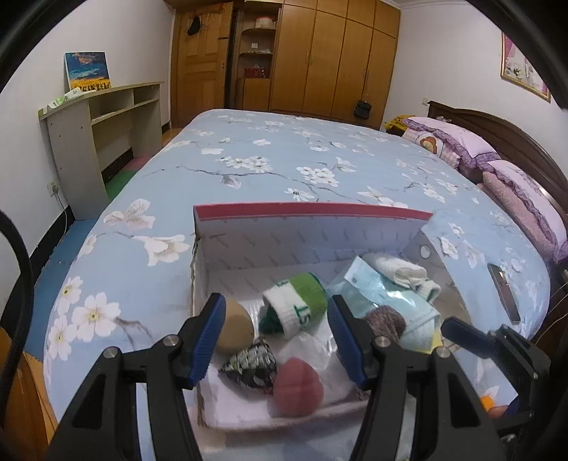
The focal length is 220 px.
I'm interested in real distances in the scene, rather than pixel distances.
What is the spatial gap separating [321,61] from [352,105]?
0.741 meters

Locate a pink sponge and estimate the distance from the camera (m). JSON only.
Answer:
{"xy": [298, 387], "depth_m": 0.125}

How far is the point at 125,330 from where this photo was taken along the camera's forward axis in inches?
6.22

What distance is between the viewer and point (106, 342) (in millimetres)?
143

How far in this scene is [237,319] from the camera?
16.1 cm

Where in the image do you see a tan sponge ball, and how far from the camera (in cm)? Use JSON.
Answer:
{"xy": [233, 328], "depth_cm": 15.7}

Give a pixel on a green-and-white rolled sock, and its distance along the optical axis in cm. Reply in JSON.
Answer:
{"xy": [298, 307], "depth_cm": 16.7}

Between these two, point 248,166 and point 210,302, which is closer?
point 210,302

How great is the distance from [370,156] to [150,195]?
0.698 metres

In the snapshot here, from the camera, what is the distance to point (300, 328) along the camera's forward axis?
17.1 cm

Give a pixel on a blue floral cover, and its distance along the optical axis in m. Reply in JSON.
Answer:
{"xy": [284, 160], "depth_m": 0.502}

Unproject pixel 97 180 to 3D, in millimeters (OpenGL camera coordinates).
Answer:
(-970, 338, -859)

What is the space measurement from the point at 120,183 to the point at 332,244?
1.813 meters

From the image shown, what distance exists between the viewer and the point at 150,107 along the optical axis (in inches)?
56.53

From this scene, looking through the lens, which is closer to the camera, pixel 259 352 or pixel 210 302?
pixel 210 302

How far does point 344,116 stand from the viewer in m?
2.458

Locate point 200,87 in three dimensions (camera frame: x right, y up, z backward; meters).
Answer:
(-1.034, 2.167, -2.352)

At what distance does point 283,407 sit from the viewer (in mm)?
123

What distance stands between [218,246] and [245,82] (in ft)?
9.534

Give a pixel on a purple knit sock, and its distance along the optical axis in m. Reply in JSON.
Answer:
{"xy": [385, 319], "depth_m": 0.144}

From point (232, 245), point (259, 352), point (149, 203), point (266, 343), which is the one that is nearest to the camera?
point (259, 352)

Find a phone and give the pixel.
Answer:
(504, 293)

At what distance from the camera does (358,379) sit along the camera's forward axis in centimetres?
6.2
